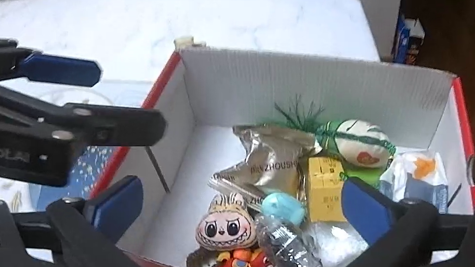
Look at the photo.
**width of the painted egg-like ornament @ x=357, y=141 in mm? Roughly is fine. Say it as you would aloud.**
Forty-one millimetres

**Length of the straight line joining the yellow tissue box @ x=325, y=182 and the painted egg-like ornament @ x=357, y=141 in mm? Roughly is fine. Say it as you would aloud.**
Fifty-two millimetres

**how far away is the painted egg-like ornament @ x=357, y=141 from the camera in this shot
I need it in mm. Roughly is fine. Say it as you would aloud.**
Three hundred eight millimetres

**Camera distance of the yellow tissue box @ x=325, y=182 in mm? Roughly is fine. Say it as you would aloud.**
Two hundred eighty-four millimetres

